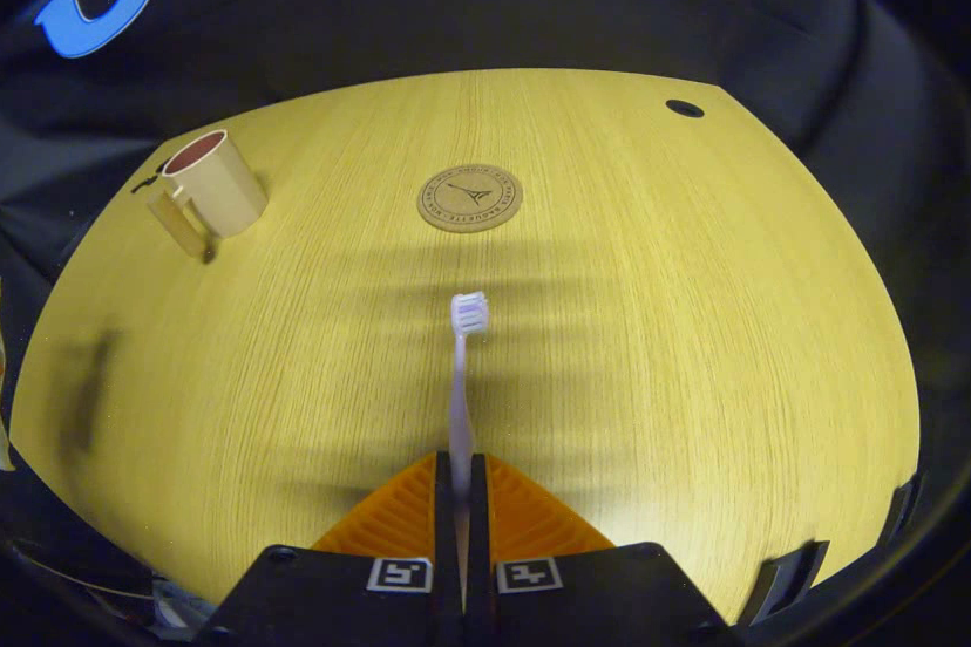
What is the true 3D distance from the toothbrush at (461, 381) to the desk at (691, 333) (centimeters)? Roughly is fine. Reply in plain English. The desk at (691, 333) lies at a distance from the toothbrush at (461, 381) of about 17 centimeters.
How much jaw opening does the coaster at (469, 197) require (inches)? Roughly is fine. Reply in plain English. The real-world width of the coaster at (469, 197) is close to 3 inches.
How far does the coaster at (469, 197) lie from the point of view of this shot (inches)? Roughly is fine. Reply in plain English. From where the picture was taken, the coaster at (469, 197) is about 12 inches away.
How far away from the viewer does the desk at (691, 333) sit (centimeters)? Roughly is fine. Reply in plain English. The estimated depth of the desk at (691, 333) from the camera is 22 centimeters.
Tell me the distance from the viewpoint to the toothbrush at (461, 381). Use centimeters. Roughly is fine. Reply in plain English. Seen from the camera, the toothbrush at (461, 381) lies at a depth of 16 centimeters.
